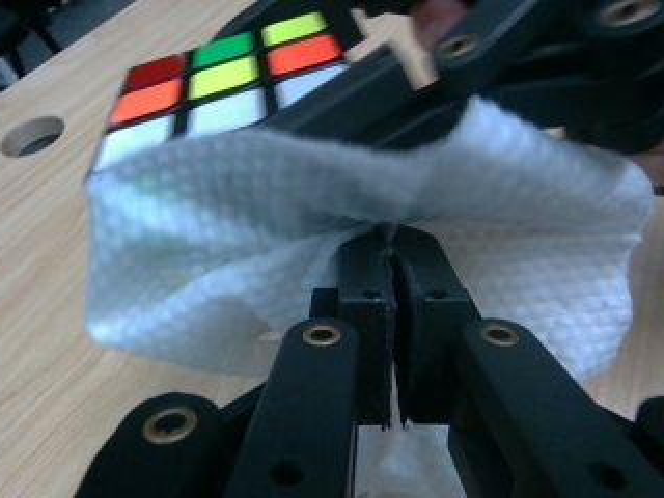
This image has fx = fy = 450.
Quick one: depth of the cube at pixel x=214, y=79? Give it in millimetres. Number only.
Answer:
102
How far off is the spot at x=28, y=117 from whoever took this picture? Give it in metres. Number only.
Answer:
0.376
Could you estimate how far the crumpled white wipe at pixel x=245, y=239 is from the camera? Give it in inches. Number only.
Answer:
3.9
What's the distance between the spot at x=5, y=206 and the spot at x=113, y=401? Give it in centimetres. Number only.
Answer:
18.4
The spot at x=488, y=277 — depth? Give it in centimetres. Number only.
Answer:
9.8
